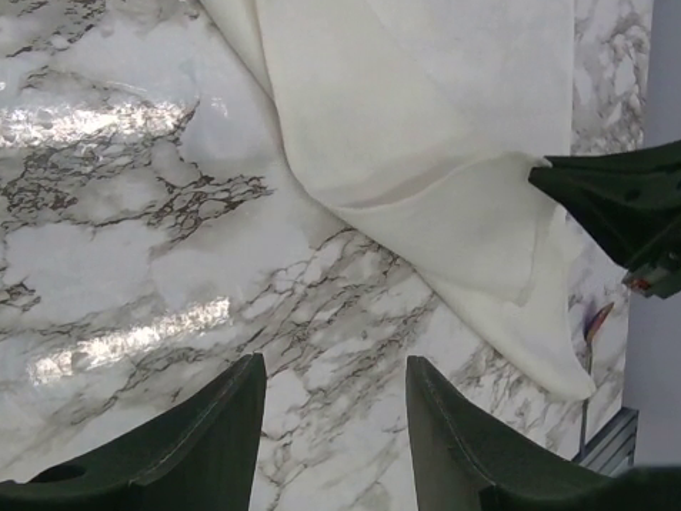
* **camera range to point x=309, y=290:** 32.5 cm.
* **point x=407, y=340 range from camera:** 39.5 cm.
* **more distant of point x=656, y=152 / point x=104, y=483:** Point x=656, y=152.
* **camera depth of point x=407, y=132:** 34.0 cm.
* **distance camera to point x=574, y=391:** 58.4 cm.
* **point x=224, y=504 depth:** 9.8 cm.
